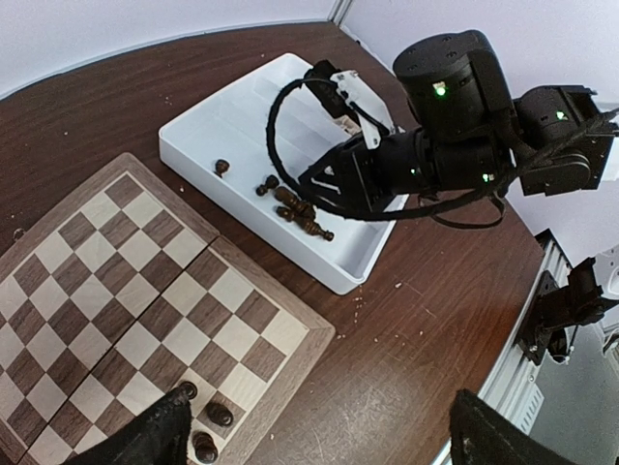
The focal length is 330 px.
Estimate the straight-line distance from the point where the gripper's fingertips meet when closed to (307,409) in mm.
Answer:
215

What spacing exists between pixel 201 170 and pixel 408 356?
0.300 meters

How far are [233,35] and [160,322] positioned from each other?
50.7 centimetres

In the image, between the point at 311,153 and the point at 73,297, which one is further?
the point at 311,153

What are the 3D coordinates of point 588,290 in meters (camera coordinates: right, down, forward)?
(0.388, 0.069, 0.354)

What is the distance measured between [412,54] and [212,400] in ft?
0.988

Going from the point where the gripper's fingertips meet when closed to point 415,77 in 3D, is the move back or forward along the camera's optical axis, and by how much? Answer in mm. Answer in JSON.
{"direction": "forward", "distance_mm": 85}

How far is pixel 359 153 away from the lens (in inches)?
10.31

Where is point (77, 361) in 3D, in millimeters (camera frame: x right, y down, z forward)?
(-194, 96, 202)

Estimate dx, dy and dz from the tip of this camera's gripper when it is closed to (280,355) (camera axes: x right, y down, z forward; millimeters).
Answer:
(-34, 45, 180)

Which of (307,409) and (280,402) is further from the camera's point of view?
(307,409)

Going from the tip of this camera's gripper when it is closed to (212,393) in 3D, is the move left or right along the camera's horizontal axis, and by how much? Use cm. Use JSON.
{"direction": "left", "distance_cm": 8.7}

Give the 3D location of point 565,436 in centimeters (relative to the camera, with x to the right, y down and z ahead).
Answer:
(41.9, 32.9, 37.5)

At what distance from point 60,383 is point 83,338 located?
0.144 feet

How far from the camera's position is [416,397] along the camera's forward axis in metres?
0.325

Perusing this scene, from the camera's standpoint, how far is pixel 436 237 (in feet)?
1.462

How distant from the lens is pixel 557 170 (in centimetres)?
17.9

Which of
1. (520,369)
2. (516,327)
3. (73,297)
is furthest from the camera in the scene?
(516,327)

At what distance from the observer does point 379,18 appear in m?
0.631

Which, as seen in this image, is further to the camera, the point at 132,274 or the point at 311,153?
the point at 311,153

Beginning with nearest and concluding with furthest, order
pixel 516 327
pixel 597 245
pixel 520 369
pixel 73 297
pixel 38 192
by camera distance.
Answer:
pixel 73 297
pixel 38 192
pixel 520 369
pixel 516 327
pixel 597 245

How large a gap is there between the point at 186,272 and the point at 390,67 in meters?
0.663

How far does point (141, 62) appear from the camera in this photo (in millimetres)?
394

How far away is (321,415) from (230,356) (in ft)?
0.349

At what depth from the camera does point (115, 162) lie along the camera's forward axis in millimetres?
290

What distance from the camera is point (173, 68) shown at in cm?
41.0

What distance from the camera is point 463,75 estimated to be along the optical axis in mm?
169
